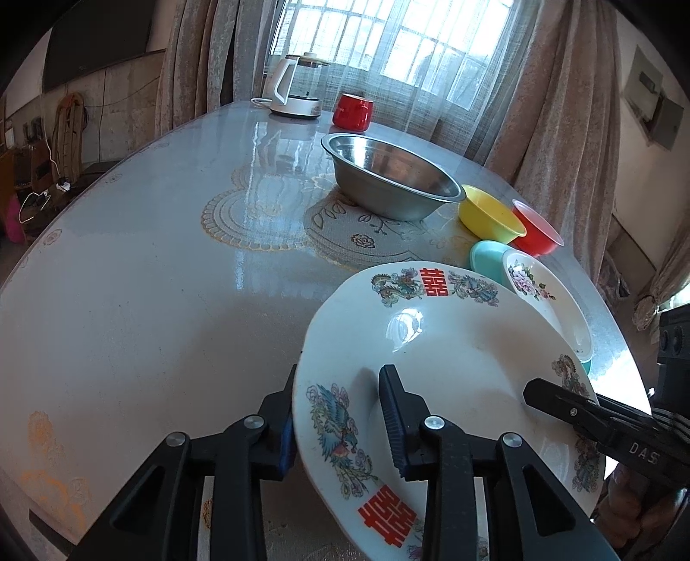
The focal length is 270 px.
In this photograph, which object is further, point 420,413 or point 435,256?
point 435,256

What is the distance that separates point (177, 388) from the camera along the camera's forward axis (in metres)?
0.110

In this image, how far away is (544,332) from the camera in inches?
6.19

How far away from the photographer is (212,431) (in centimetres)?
10.3

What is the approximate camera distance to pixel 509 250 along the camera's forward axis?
0.248 meters

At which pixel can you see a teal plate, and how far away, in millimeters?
(487,259), 265 millimeters

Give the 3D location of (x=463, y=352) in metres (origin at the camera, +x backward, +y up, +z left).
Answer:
(-0.161, -0.034, -0.081)

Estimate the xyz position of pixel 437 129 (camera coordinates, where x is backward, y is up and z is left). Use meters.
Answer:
(-0.938, 0.761, -0.421)

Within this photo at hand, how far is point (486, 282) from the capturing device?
0.180 m

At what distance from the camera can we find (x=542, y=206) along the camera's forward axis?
81.5 centimetres

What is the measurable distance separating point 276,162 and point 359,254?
0.652 feet

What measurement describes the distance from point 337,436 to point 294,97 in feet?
2.197

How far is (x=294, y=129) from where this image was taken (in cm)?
44.4

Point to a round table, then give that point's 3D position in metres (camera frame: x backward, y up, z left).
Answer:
(151,281), at (-0.145, 0.014, 0.130)

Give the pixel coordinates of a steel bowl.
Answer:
(393, 177)

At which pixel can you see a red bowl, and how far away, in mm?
(537, 231), 306 mm

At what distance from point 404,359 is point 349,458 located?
0.247 ft

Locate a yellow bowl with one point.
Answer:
[492,216]

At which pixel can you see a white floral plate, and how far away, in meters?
(544,294), 0.260 meters

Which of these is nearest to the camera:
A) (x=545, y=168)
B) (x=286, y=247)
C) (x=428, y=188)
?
(x=286, y=247)

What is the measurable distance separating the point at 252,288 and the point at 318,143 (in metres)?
0.367

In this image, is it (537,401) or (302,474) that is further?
(537,401)

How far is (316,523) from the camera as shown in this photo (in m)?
0.088
